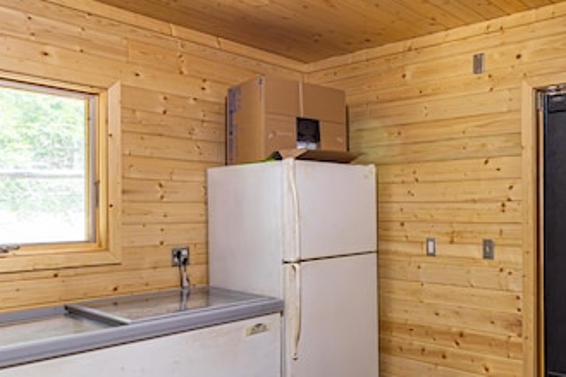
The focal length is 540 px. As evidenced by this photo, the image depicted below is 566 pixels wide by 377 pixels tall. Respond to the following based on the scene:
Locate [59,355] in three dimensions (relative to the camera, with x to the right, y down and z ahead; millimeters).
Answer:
(-838, 649, 2210)

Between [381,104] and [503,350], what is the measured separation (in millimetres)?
1757

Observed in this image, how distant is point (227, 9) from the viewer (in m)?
3.11

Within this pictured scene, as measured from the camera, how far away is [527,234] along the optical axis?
2764mm

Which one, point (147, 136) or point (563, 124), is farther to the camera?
point (147, 136)

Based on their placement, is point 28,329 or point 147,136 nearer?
point 28,329

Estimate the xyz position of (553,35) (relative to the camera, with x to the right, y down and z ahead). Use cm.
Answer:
(144, -82, 275)

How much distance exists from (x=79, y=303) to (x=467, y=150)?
7.39ft

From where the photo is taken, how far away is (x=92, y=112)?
319 cm

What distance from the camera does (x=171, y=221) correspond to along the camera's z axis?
11.0 feet

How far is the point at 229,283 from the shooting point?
331 cm

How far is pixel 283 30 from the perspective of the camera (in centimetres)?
340

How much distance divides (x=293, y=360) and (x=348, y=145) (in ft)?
5.12

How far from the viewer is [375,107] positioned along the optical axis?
3634mm

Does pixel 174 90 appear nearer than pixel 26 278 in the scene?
No

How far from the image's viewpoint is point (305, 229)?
3035 millimetres

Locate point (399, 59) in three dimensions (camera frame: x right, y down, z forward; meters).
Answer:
(0.77, -0.83, 3.51)

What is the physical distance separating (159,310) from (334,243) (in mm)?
1038

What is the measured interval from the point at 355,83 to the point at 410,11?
2.79 ft

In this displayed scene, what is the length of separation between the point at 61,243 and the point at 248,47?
5.52ft

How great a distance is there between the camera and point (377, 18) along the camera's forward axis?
3118 millimetres
